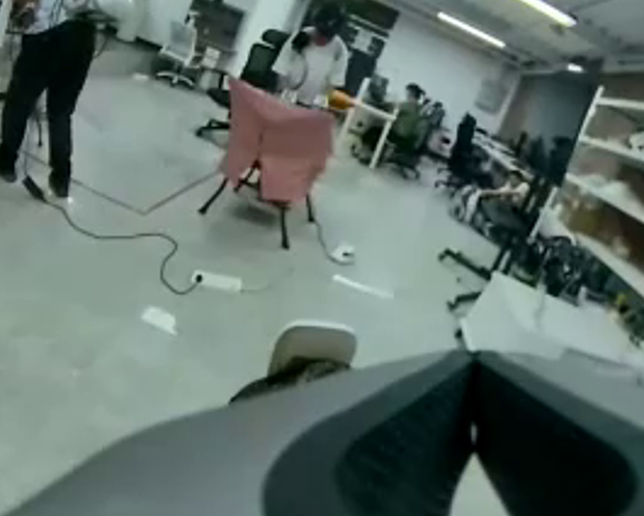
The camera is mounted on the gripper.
Operator: Which is farther out, point (394,230) or point (125,178)?
Options: point (125,178) | point (394,230)
Robot: point (394,230)
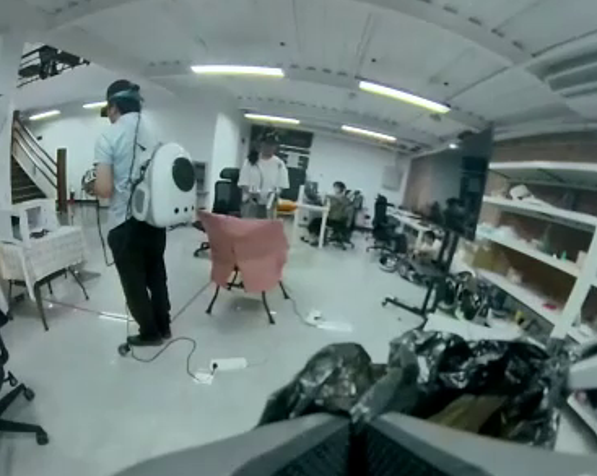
Operator: Which is farther out, point (448,298) or point (259,325)?
Options: point (259,325) | point (448,298)
Robot: point (448,298)
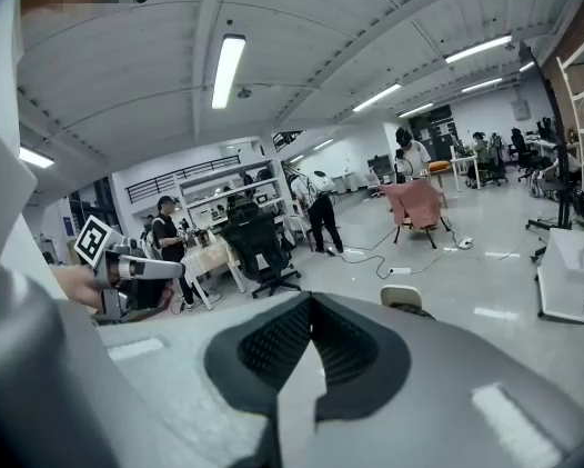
Operator: Which is farther out, point (229,103) or point (279,108)?
Options: point (229,103) | point (279,108)
Robot: point (279,108)
